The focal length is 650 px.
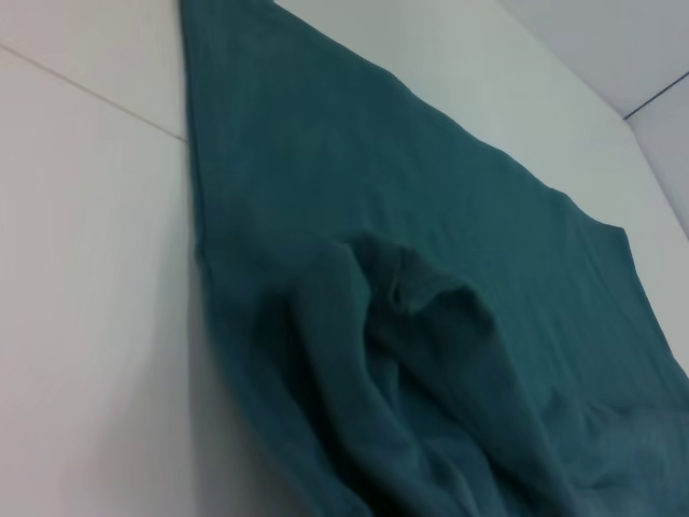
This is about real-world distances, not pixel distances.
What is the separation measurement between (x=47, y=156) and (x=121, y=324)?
2.85 inches

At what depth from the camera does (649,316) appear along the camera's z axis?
0.62 meters

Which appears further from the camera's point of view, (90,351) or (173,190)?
(173,190)

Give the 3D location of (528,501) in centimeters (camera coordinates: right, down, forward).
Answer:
(9.3, 11.7, 32.3)

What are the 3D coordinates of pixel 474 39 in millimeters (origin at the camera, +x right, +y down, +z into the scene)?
(152, -249, 735)

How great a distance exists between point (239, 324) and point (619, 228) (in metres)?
0.56

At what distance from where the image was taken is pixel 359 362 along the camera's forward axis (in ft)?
0.87

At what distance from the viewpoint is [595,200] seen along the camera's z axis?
72.5cm

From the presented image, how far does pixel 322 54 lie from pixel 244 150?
15.1 cm

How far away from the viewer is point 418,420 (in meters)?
0.31

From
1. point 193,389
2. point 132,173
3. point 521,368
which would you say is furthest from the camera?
point 521,368

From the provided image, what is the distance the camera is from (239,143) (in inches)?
13.15

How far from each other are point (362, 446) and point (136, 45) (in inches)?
8.57

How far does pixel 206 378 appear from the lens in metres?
0.24

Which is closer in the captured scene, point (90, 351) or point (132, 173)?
point (90, 351)

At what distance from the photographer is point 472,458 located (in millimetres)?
311

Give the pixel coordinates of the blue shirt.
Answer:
(431,270)

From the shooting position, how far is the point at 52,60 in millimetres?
278
